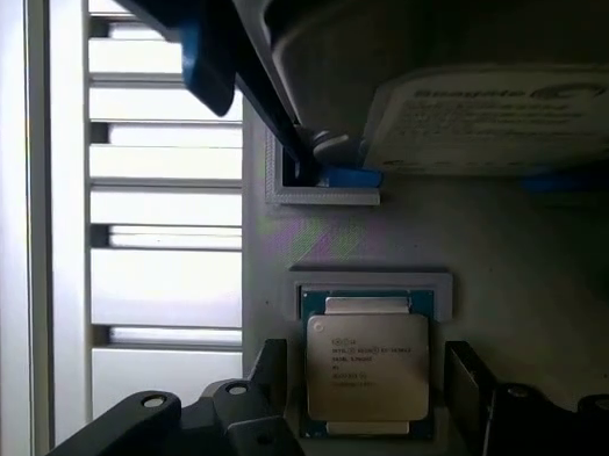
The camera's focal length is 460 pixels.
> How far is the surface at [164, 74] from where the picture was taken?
17.5 cm.
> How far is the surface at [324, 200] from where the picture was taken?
13.0 cm.
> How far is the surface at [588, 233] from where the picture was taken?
15.9 cm.
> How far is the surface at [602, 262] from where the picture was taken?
15.9 cm.
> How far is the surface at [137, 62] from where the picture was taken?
17.5 cm.
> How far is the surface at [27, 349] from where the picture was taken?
18.3 cm.
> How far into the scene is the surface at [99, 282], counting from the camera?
18.1 cm.
